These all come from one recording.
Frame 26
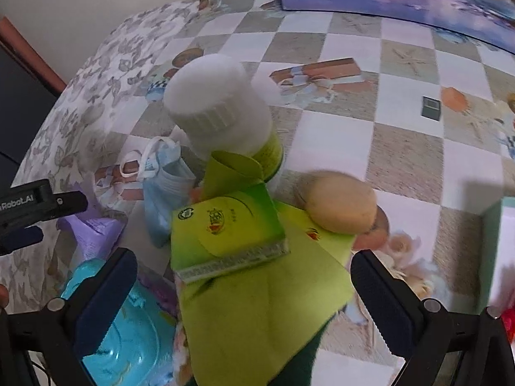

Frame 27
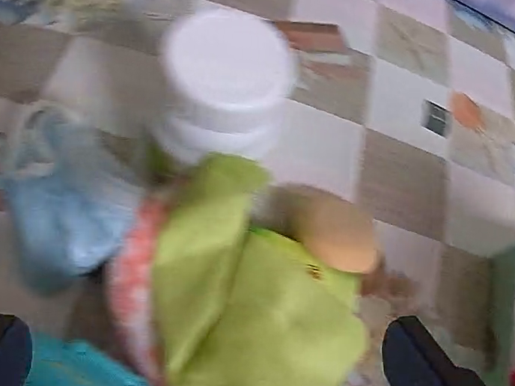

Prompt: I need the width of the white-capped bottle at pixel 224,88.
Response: 4.6 cm.

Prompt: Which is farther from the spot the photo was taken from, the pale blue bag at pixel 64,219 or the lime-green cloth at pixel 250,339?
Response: The pale blue bag.

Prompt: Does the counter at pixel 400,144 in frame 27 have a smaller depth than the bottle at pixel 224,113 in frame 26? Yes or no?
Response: No.

